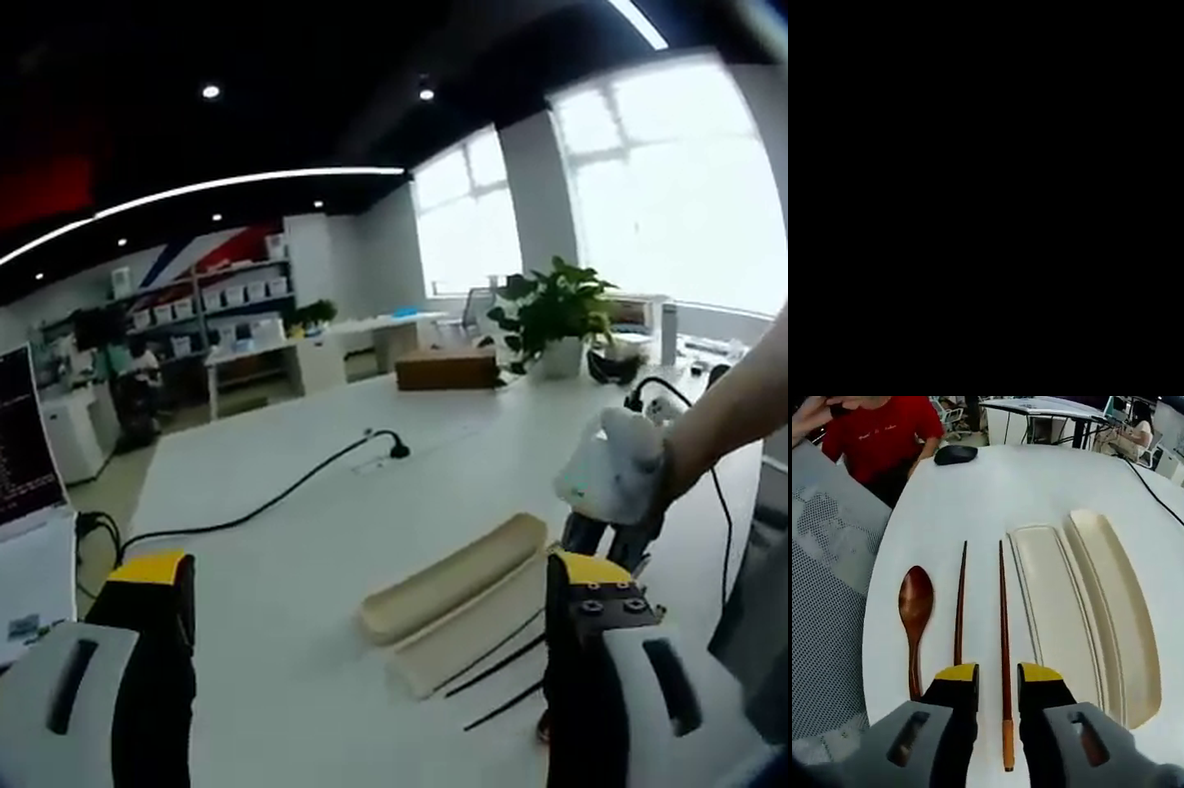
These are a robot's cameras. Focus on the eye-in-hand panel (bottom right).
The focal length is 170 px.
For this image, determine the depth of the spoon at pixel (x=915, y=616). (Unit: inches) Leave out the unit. 5.9
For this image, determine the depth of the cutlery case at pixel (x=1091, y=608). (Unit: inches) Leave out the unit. 5.6
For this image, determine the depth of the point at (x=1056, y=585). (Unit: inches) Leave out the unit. 6.2
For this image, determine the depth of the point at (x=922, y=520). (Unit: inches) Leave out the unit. 8.6
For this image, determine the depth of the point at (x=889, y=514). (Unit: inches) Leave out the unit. 9.6
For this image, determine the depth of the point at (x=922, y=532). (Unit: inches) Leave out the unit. 8.2
